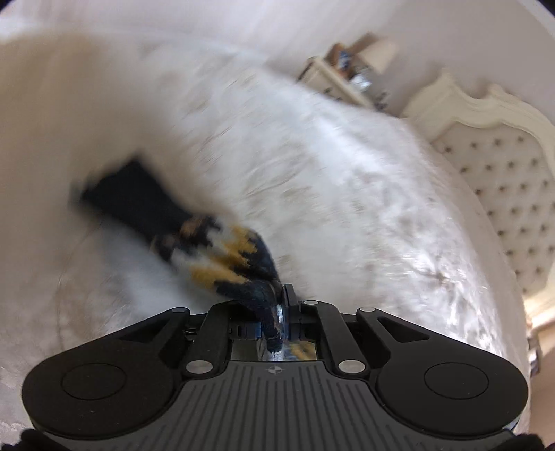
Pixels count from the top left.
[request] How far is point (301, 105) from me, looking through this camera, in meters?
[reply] approx. 0.407 meters
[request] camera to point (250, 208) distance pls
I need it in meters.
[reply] approx. 0.247 meters
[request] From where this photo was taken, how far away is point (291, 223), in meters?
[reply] approx. 0.271 meters
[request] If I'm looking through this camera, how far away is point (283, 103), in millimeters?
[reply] approx. 361 millimeters
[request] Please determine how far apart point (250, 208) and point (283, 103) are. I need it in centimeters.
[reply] approx. 21.1 centimeters
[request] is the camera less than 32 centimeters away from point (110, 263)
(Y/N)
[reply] Y
